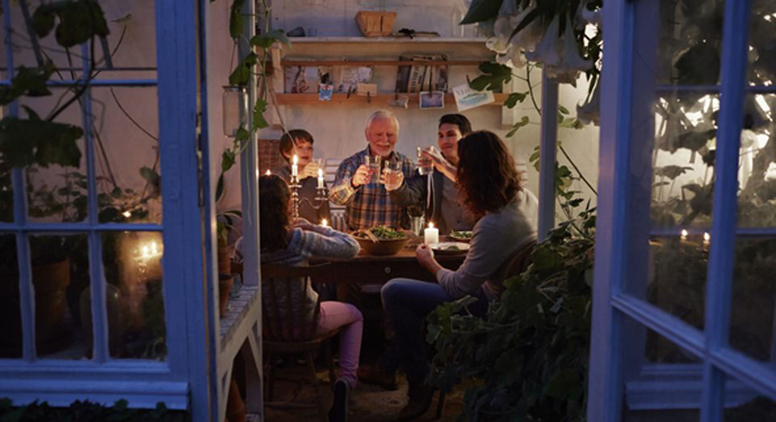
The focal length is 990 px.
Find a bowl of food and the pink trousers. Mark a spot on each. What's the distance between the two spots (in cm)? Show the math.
Bowl of food: at (381, 241), depth ≈ 467.5 cm
Pink trousers: at (347, 335), depth ≈ 465.4 cm
Difference across the image ≈ 47.2 cm
Depth difference = 467.5 − 465.4 = 2.1 cm
Total distance = √(difference across the image² + depth difference²) = √(47.2² + 2.1²) = 47.2 cm
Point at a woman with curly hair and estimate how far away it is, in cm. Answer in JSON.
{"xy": [481, 262], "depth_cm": 420.3}
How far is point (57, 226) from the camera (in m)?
2.769
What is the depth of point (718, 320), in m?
2.315
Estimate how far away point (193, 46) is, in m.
2.735
